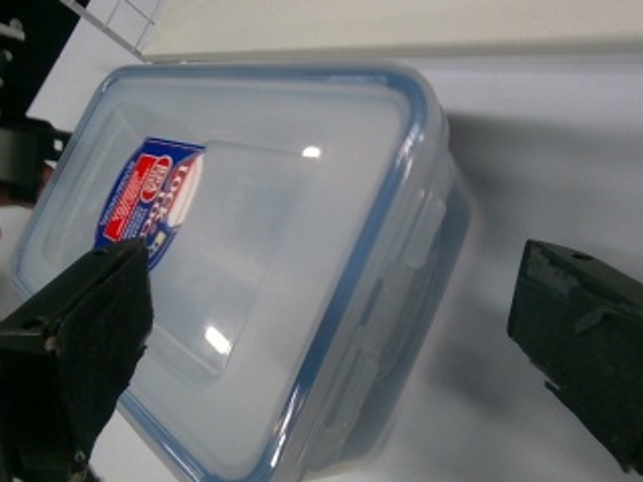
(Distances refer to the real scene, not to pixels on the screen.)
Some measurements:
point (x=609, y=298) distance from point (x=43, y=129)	29.8 centimetres
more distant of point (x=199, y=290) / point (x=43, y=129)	point (x=43, y=129)
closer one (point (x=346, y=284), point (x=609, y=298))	point (x=609, y=298)
